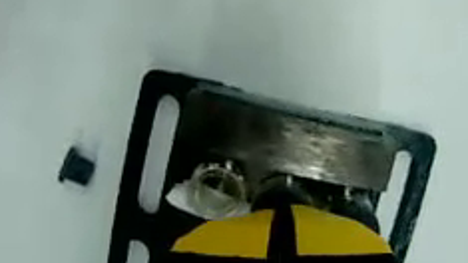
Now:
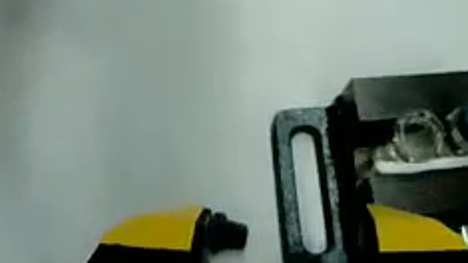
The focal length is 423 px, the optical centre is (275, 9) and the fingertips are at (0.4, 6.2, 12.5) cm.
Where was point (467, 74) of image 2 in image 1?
[358, 132]
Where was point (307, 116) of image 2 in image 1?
[180, 85]
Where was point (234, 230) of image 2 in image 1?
[83, 166]
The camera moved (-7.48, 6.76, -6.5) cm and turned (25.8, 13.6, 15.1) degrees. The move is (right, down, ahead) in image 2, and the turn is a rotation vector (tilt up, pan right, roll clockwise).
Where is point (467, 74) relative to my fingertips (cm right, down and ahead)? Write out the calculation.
In image 1: (358, 132)
Lens distortion: noticeable, but triangulation still works here
Corrected for the turn = (358, 132) rotated by (-25.8, -13.6, -15.1) degrees = (330, 357)
Shift in y = 357 - 74 = 283 px
Pixels from centre = 357 - 9 = 348 px
Depth = (focal length * move down - pixels from centre * move ahead) / shift = (423 * 6.76 - 348 * (-6.5)) / 283 = (2859.48 - (-2262)) / 283 = 5121.48 / 283 = 18.1 cm
Right of the camera ~ 8.9 cm
Down from the camera ~ 3.0 cm
Offset = (right, down, depth) - fingertips = (8.9, 3.0, 18.1) - (0.4, 6.2, 12.5) = (8.5, -3.2, 5.6) cm
Is that point where the fingertips would close? no
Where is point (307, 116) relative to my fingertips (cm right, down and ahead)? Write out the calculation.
In image 1: (180, 85)
Lens distortion: small
Corrected for the turn = (180, 85) rotated by (-25.8, -13.6, -15.1) degrees = (90, 385)
Shift in y = 385 - 116 = 269 px
Pixels from centre = 385 - 9 = 376 px
Depth = (focal length * move down - pixels from centre * move ahead) / shift = (423 * 6.76 - 376 * (-6.5)) / 269 = (2859.48 - (-2444)) / 269 = 5303.48 / 269 = 19.7 cm
Right of the camera ~ 1.6 cm
Down from the camera ~ 5.1 cm
Offset = (right, down, depth) - fingertips = (1.6, 5.1, 19.7) - (0.4, 6.2, 12.5) = (1.2, -1.1, 7.2) cm
Is that point where the fingertips would close? no
